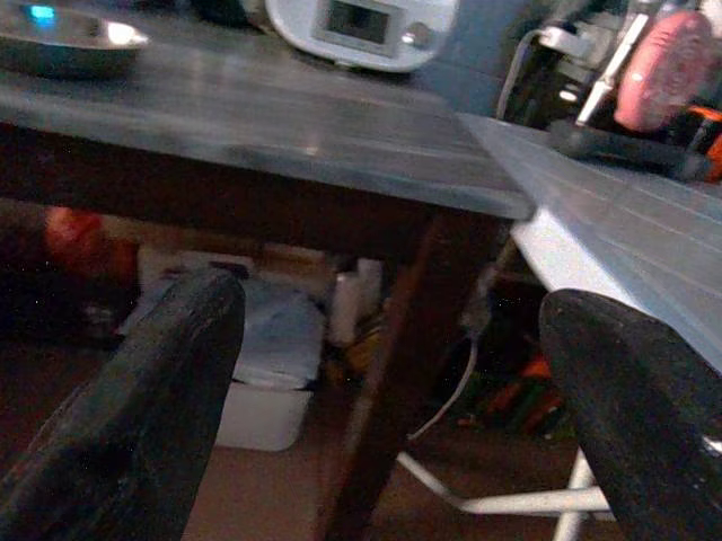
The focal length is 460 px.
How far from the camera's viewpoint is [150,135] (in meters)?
0.307

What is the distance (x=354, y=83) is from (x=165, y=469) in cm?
60.1

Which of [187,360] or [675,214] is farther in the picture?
[675,214]

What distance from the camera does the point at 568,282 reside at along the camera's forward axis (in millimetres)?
314

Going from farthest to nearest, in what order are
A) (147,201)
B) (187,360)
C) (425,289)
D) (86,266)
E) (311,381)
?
1. (86,266)
2. (311,381)
3. (425,289)
4. (147,201)
5. (187,360)

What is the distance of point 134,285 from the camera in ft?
3.150

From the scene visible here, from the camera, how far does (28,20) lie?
1.285 feet

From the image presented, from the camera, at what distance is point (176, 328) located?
0.072m

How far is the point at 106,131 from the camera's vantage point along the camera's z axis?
304 millimetres

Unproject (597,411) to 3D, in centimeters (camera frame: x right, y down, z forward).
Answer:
(4.1, 2.5, 8.0)

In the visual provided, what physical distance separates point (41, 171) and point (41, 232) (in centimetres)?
68.4

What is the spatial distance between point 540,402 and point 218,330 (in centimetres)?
105.2

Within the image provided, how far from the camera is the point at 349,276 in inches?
37.73

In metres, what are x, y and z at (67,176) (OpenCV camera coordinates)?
(-0.222, -0.070, 0.339)

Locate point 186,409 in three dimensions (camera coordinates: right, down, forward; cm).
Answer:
(-2.7, 2.2, 6.9)

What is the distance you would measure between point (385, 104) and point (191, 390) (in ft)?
1.687

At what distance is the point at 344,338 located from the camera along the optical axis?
3.096 feet

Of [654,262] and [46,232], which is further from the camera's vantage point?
[46,232]

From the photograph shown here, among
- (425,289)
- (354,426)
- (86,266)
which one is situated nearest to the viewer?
(425,289)

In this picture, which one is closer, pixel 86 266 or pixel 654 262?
pixel 654 262

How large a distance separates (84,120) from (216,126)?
0.085 metres

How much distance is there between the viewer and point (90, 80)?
0.367 m

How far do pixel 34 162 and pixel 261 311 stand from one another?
0.535 metres
